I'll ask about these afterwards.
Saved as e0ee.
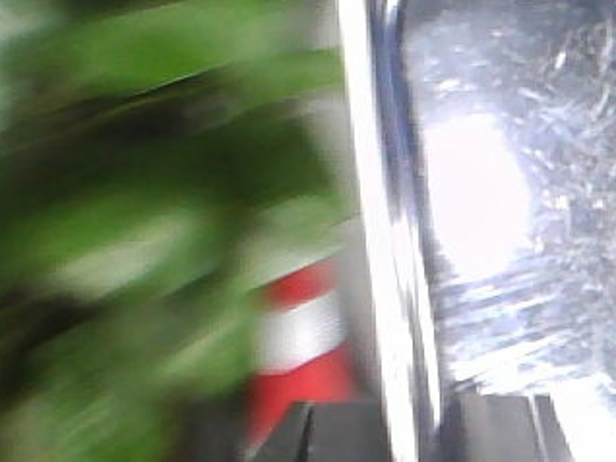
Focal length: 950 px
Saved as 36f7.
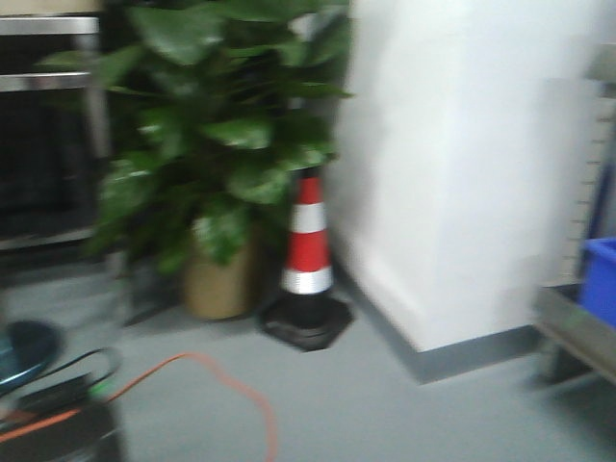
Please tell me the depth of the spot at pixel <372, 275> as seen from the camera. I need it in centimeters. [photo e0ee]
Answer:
12.0 centimetres
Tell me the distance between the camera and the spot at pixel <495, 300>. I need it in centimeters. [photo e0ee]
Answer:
14.4 centimetres
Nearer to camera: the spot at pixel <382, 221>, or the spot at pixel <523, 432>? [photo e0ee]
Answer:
the spot at pixel <523, 432>
